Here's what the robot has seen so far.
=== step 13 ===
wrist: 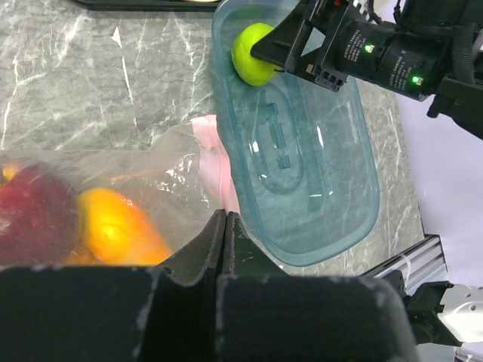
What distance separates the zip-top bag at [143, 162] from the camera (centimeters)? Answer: 35.6 cm
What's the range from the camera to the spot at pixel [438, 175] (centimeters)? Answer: 68.3 cm
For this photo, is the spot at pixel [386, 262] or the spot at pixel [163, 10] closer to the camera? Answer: the spot at pixel [163, 10]
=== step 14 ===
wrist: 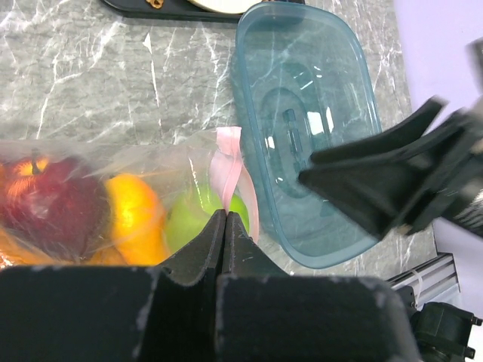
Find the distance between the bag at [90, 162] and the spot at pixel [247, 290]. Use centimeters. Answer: 33.0 cm
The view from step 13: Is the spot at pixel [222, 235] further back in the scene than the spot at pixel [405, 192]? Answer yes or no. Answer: no
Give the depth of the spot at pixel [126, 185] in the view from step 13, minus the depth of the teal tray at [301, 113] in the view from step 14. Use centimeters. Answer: -15.9 cm
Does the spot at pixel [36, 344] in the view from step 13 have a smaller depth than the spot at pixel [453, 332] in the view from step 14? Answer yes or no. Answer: yes
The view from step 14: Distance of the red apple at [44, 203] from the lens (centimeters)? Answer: 24.9 cm
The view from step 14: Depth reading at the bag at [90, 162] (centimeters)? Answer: 31.7 cm
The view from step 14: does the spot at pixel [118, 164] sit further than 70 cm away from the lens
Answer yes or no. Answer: no
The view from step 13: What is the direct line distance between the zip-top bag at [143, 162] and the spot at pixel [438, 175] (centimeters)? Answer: 66.6 cm
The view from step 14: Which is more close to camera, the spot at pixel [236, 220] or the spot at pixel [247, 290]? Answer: the spot at pixel [247, 290]
